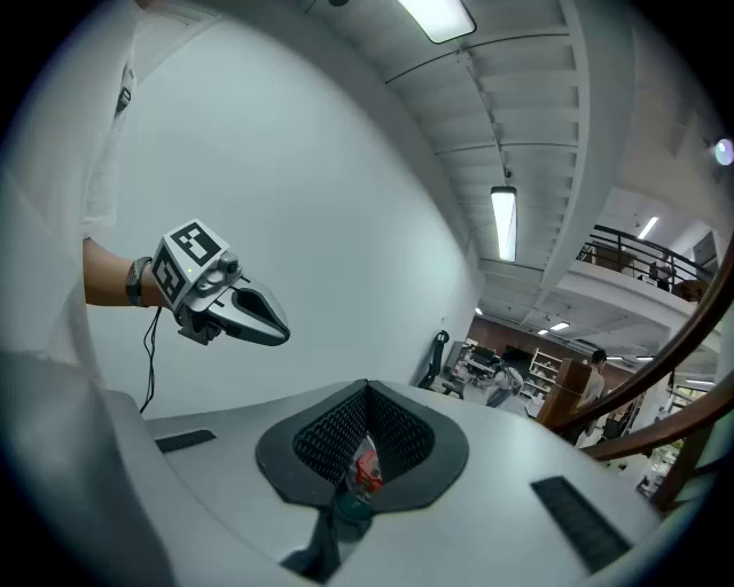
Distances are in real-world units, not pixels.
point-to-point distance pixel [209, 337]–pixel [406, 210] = 124.7 centimeters.
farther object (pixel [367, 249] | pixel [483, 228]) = Pixel [483, 228].
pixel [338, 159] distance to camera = 71.9 centimeters.
